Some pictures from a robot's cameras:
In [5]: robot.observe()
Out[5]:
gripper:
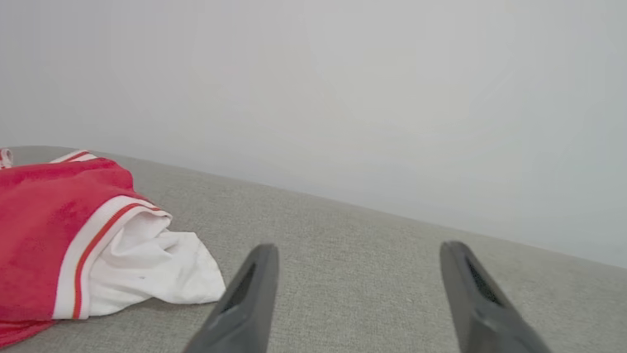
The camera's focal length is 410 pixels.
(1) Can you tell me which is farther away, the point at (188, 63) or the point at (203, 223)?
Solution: point at (188, 63)
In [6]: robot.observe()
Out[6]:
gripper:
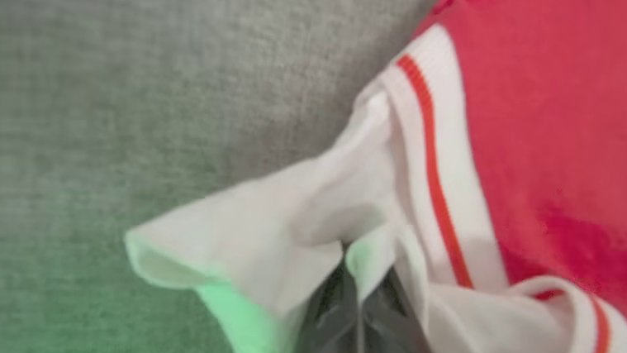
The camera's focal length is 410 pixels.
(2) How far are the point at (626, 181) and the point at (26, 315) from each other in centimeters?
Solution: 16.1
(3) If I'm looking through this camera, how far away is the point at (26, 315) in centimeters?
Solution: 7.8
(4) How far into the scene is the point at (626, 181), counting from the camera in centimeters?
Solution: 11.9
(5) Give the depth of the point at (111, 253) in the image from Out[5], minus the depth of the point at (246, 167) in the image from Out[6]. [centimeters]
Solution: 16.5
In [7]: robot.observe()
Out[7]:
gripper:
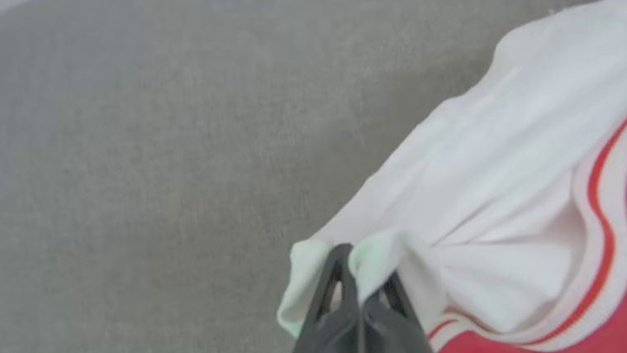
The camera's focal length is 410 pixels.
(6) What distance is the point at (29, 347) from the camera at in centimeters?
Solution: 25.9
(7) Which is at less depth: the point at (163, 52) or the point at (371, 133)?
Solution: point at (371, 133)
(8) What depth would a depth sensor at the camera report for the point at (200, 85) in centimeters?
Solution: 28.3
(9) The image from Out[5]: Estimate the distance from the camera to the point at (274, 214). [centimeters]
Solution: 38.7
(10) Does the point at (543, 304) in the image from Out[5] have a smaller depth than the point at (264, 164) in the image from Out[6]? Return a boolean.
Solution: false
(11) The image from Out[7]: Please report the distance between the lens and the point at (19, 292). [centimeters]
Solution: 27.1
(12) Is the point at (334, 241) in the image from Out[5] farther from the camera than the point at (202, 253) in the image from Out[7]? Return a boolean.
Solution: true
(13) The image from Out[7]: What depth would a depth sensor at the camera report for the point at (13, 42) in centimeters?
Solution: 33.2
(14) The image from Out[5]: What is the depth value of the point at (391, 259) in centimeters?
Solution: 34.0
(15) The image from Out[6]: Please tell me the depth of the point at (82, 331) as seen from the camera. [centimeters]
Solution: 8.0
